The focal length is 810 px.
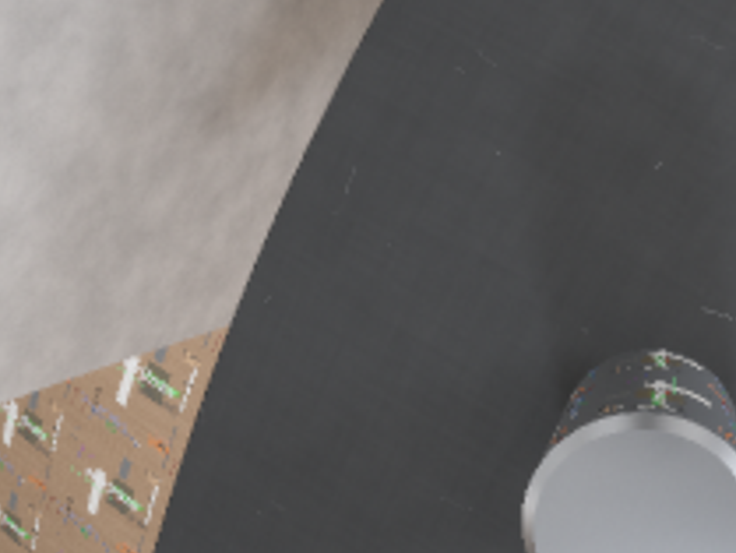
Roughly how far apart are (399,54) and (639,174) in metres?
0.12

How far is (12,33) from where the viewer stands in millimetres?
557

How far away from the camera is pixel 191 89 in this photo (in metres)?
0.81

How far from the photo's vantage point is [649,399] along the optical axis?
0.755ft

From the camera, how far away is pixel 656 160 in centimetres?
30.8

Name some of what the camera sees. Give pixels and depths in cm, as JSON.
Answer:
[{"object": "can", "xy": [646, 498], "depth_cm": 21.5}]

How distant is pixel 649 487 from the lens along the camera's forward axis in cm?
21.4

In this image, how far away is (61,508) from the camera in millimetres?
1592

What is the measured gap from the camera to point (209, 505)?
0.40 m

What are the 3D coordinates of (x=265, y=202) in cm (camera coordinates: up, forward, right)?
(10.0, 110.3, -14.2)

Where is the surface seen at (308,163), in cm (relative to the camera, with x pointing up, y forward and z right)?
(5.0, 36.3, -2.8)

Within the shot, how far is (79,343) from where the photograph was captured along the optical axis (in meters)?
0.85
